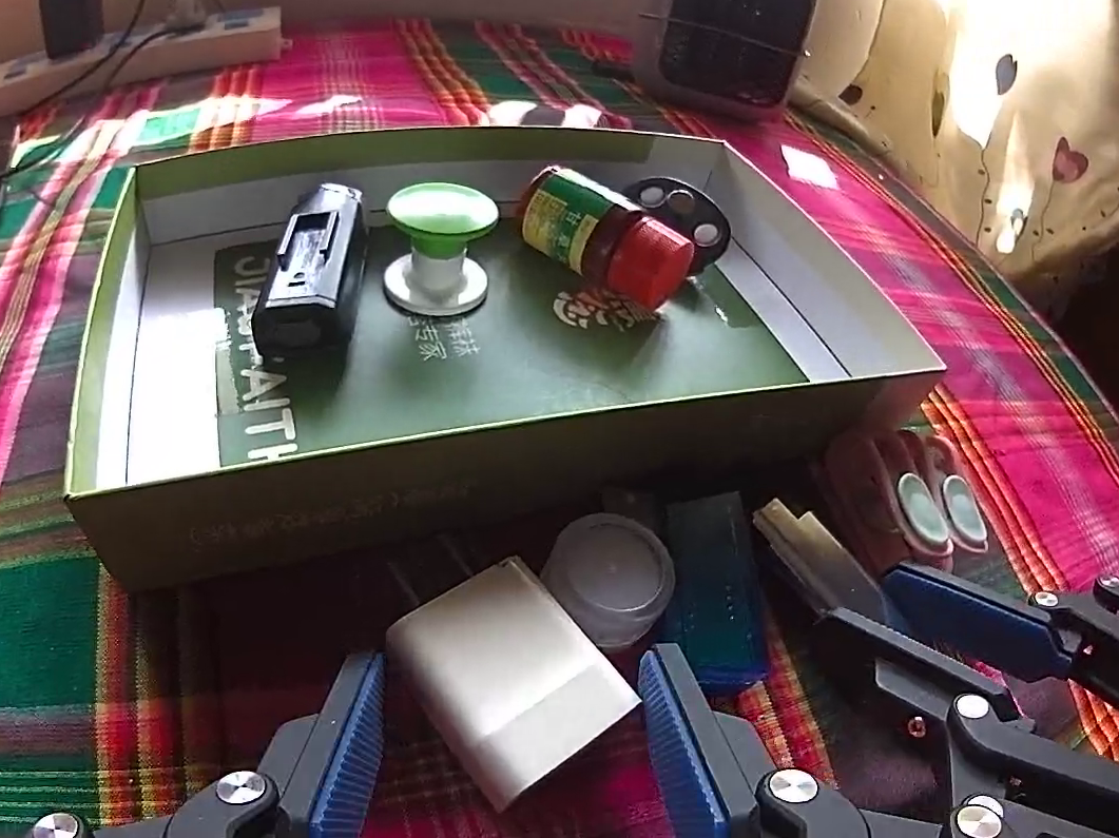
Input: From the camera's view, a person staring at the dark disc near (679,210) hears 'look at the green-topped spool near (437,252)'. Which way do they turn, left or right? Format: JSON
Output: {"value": "left"}
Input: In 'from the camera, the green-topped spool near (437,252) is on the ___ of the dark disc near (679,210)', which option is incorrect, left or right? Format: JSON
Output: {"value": "right"}
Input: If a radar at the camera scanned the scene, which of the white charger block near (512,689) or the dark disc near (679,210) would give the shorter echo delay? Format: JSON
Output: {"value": "the white charger block"}
